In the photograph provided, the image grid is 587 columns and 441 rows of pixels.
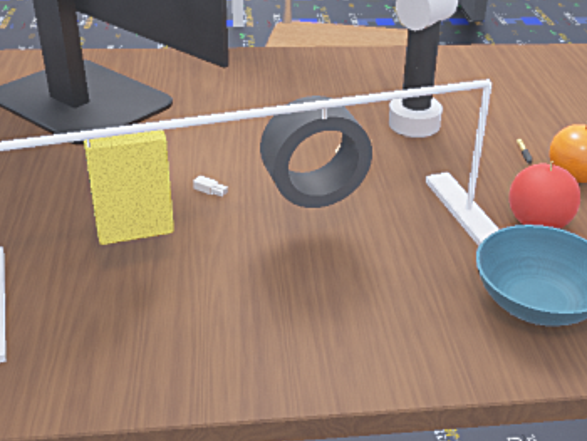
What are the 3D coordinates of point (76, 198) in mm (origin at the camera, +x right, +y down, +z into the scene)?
(-249, -26, 920)

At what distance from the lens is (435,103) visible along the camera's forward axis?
3.458 ft

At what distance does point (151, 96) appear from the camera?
3.657 feet

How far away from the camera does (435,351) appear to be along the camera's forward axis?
719mm

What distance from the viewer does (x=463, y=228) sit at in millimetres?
875

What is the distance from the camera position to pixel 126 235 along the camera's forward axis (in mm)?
766

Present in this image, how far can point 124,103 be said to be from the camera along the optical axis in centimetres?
109.7

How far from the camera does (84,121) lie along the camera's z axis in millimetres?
1052

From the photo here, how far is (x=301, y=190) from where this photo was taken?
0.806m

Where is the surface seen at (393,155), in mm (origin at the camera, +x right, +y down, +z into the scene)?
(131, -86, 1008)

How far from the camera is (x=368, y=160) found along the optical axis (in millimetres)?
805

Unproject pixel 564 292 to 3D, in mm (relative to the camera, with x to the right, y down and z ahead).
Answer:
(275, 73, 779)
